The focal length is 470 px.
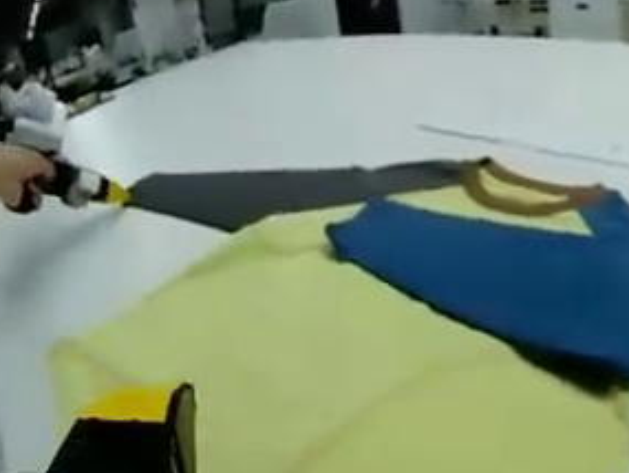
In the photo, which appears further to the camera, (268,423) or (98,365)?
(98,365)

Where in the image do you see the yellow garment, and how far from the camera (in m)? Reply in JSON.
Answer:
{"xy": [358, 429], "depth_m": 0.234}

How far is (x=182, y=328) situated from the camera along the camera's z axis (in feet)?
1.136

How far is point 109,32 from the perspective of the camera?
497.2 centimetres

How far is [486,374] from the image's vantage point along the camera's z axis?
238 millimetres

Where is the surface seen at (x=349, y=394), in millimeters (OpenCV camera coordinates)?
(16, 89, 256)

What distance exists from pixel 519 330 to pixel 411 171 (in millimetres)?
251

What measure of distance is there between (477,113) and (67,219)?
0.600 meters

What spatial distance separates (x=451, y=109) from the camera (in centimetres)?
62.6

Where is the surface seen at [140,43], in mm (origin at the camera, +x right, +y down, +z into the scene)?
(-2318, -2257, 5249)

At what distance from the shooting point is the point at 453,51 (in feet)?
3.149

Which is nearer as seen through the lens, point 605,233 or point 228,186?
point 605,233

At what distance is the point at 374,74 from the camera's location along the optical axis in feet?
3.001

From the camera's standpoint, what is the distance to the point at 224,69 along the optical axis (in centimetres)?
143.2

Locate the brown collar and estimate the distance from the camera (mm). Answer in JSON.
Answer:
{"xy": [524, 186], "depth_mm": 391}

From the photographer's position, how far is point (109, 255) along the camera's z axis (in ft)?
1.595

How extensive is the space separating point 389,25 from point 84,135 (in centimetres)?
217.0

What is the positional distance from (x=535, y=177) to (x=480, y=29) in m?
2.859

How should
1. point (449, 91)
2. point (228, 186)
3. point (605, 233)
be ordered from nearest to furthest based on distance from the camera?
point (605, 233) → point (228, 186) → point (449, 91)
